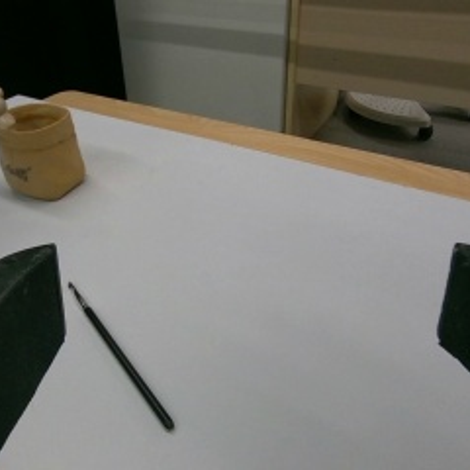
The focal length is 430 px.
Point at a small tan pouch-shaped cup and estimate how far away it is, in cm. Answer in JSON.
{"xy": [38, 151], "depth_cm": 40.3}
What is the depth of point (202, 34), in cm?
154.1
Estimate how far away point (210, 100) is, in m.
1.687
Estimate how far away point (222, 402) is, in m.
0.251
